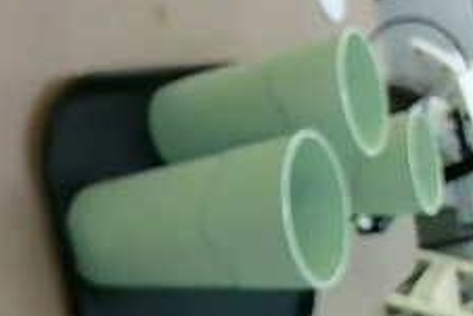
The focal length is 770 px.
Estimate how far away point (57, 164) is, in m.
0.476
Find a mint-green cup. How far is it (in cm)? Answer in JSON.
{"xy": [252, 218], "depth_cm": 39.0}
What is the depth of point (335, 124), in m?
0.476
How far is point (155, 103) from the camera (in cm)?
56.3
